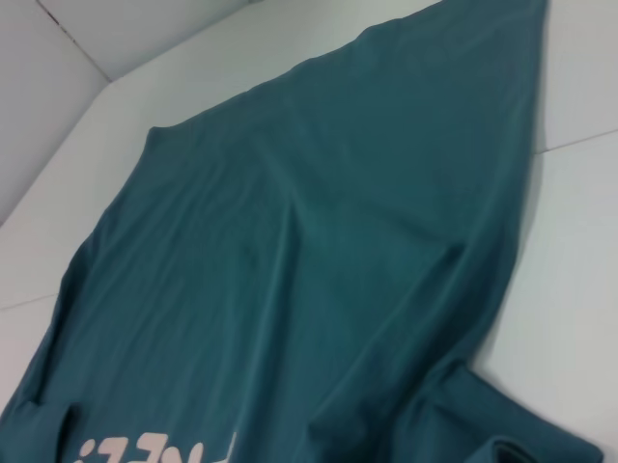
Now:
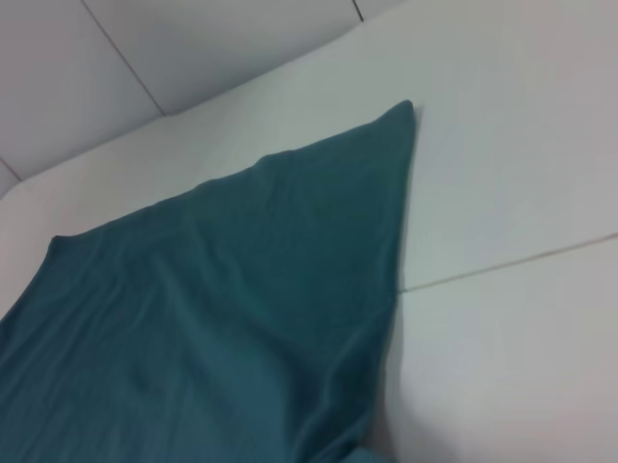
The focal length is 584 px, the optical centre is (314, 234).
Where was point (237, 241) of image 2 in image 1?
[341, 117]
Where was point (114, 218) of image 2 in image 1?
[209, 107]
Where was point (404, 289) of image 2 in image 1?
[544, 149]
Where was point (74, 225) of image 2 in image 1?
[169, 117]
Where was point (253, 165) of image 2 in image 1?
[355, 39]
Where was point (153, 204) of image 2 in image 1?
[247, 90]
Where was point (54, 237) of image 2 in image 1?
[151, 129]
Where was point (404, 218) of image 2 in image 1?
[540, 76]
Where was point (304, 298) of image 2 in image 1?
[423, 168]
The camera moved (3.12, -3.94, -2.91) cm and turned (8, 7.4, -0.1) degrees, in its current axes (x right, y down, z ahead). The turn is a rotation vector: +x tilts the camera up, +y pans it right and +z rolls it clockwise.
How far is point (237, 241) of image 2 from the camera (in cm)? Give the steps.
In image 1: (341, 117)
Lens distortion: small
With the camera's turn undone = (341, 117) rotated by (-8, -7.4, 0.1) degrees = (266, 200)
Disparity in y = 200 - 241 = -41 px
Pixels from centre = 200 - 234 = -34 px
Depth = (focal length * move down - pixels from centre * move ahead) / disparity = (584 * (-3.94) - (-34) * (-2.91)) / (-41) = (-2300.96 - 98.94) / (-41) = -2399.9 / (-41) = 58.5 cm
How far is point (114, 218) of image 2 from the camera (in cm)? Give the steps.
In image 1: (209, 107)
Lens distortion: small
With the camera's turn undone = (209, 107) rotated by (-8, -7.4, 0.1) degrees = (132, 188)
Disparity in y = 188 - 218 = -30 px
Pixels from centre = 188 - 234 = -46 px
Depth = (focal length * move down - pixels from centre * move ahead) / disparity = (584 * (-3.94) - (-46) * (-2.91)) / (-30) = (-2300.96 - 133.86) / (-30) = -2434.82 / (-30) = 81.2 cm
